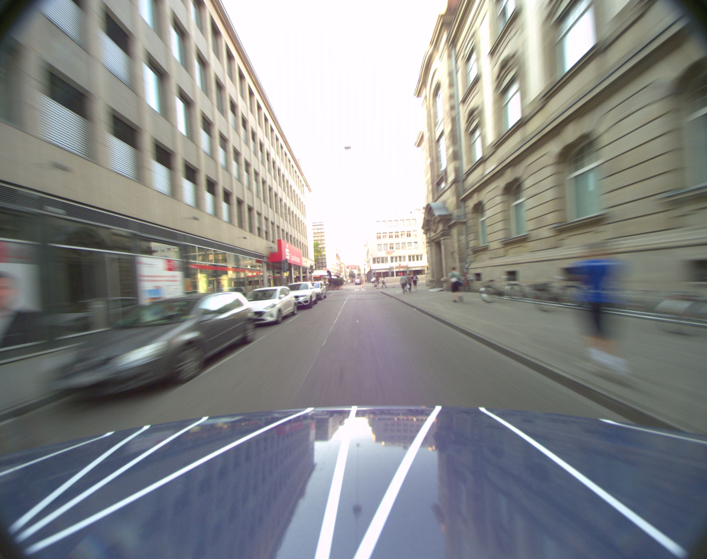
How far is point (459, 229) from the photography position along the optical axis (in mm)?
16810

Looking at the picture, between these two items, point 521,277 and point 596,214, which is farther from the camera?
point 521,277

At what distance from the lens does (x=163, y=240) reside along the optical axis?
1018 centimetres

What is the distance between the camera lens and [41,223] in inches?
244

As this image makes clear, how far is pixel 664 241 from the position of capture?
6.05 meters

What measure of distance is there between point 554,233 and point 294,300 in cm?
1127

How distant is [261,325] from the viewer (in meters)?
9.12

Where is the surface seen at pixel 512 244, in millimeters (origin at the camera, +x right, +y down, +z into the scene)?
(7556, -1824, 11925)

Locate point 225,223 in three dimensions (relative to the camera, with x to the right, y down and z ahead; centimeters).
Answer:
(-792, -358, 1521)

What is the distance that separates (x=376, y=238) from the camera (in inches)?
2724

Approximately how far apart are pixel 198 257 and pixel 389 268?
59.2 m

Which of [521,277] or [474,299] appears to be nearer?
[521,277]

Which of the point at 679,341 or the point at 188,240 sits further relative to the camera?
the point at 188,240

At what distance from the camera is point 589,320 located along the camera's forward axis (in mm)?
3211

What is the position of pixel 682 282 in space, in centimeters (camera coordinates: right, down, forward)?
(740, 0, 562)

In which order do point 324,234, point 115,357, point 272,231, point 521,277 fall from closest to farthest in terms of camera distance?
1. point 115,357
2. point 521,277
3. point 272,231
4. point 324,234

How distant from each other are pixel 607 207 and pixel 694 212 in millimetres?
1989

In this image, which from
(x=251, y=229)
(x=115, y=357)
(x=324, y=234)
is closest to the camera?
(x=115, y=357)

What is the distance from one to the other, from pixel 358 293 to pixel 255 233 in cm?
1240

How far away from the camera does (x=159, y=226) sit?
9876 millimetres

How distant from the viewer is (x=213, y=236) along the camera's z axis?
44.8ft

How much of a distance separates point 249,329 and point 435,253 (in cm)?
1783

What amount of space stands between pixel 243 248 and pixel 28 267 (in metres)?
11.4
